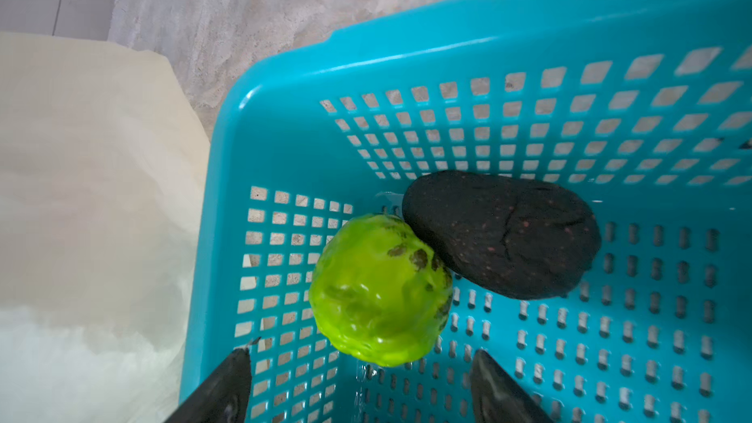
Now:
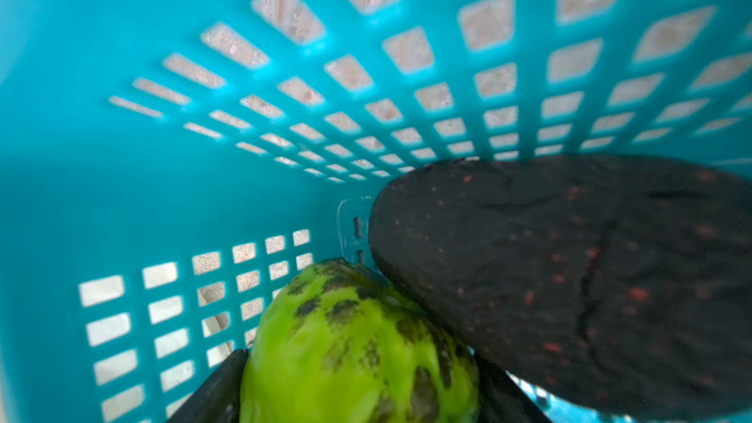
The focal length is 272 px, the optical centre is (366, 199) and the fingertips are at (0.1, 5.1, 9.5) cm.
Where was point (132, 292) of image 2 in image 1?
[268, 201]
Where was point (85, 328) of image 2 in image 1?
[249, 207]
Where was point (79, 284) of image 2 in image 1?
[252, 186]
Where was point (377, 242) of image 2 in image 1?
[410, 204]
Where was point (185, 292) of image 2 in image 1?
[289, 211]
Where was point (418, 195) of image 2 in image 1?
[437, 182]
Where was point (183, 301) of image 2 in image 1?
[287, 216]
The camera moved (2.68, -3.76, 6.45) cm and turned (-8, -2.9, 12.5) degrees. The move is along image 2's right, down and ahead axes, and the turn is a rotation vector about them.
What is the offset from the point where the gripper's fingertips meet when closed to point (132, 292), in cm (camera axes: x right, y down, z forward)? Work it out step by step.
In image 1: (268, 201)
Lens distortion: small
Corrected for the turn = (268, 201) rotated by (8, 2.9, -12.5) degrees = (282, 183)
Parallax in x = 282 - 132 = 150 px
Pixels from centre = 282 - 366 = -84 px
Depth = (focal length * move right - pixels from centre * move ahead) / parallax = (272 * 2.68 - (-84) * 6.45) / 150 = (728.96 - (-541.8)) / 150 = 1270.76 / 150 = 8.5 cm
Right of the camera ≈ -7.3 cm
Down from the camera ≈ 2.7 cm
From the fingertips = (right, down, depth) - fingertips = (-7.3, 2.7, 8.5) - (0.1, 5.1, 9.5) = (-7.4, -2.4, -1.0) cm
Between the fingers? no
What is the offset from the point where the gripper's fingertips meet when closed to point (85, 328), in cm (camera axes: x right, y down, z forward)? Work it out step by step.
In image 1: (249, 207)
Lens distortion: small
Corrected for the turn = (249, 207) rotated by (8, 2.9, -12.5) degrees = (265, 193)
Parallax in x = 265 - 85 = 180 px
Pixels from centre = 265 - 366 = -101 px
Depth = (focal length * move right - pixels from centre * move ahead) / parallax = (272 * 2.68 - (-101) * 6.45) / 180 = (728.96 - (-651.45)) / 180 = 1380.41 / 180 = 7.7 cm
Right of the camera ≈ -7.9 cm
Down from the camera ≈ 3.4 cm
From the fingertips = (right, down, depth) - fingertips = (-7.9, 3.4, 7.7) - (0.1, 5.1, 9.5) = (-8.0, -1.7, -1.8) cm
Between the fingers? no
